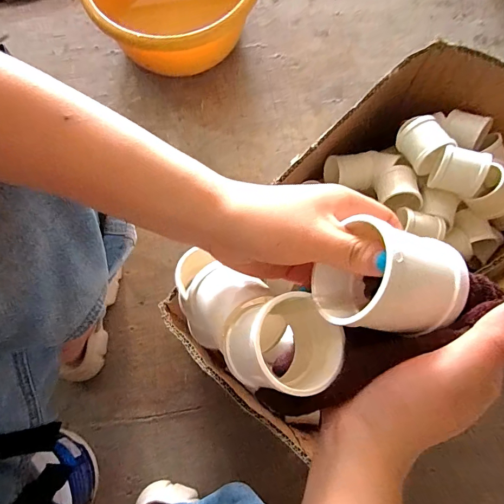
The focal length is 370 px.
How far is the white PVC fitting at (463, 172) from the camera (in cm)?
48.6
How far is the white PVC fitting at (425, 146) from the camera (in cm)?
50.7
